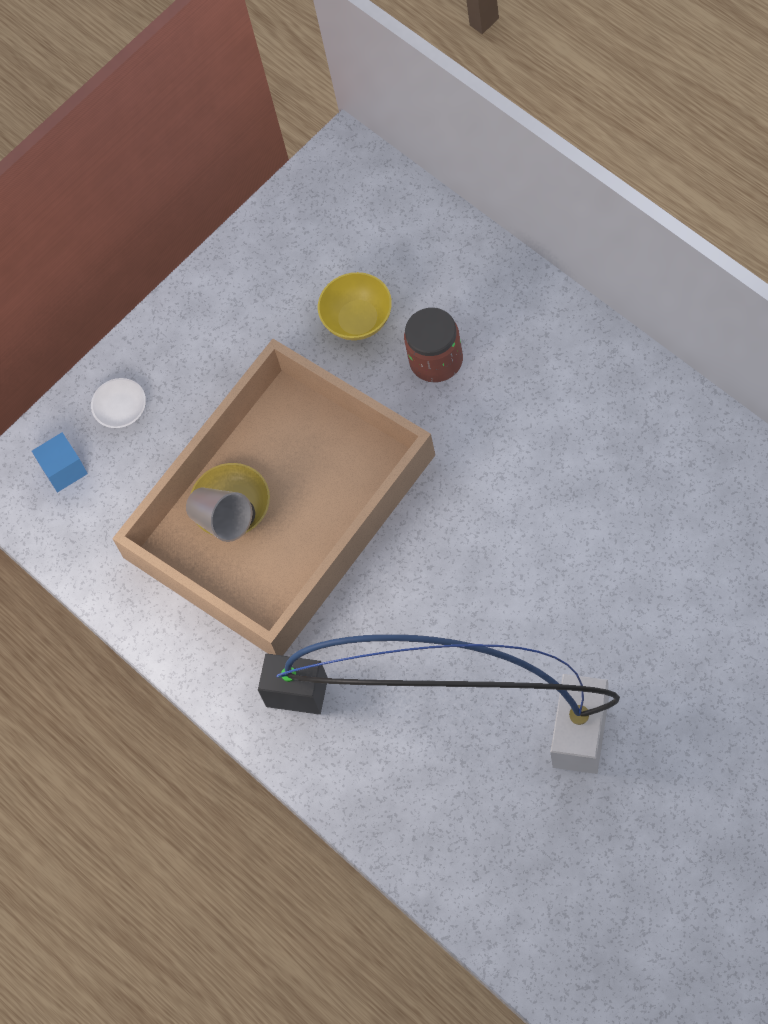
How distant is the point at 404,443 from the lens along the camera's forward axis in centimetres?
342.3

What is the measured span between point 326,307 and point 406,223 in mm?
203

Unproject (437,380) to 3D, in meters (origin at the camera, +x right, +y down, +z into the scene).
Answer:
(0.082, -0.203, 3.459)

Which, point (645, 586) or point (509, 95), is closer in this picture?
point (645, 586)

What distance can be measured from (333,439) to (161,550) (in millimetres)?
313

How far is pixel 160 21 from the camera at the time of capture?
3583 mm

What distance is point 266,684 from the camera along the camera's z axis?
3.216 m

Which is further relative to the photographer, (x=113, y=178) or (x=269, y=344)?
(x=113, y=178)

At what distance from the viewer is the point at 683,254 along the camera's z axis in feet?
10.335

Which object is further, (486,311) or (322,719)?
(486,311)

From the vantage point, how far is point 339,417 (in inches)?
136.31

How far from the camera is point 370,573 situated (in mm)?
3354

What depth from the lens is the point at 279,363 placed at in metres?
3.485

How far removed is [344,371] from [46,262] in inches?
23.43

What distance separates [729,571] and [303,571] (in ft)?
2.072

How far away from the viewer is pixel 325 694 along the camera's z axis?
3284 mm

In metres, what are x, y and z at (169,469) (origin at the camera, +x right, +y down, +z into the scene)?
(-0.323, -0.064, 3.378)
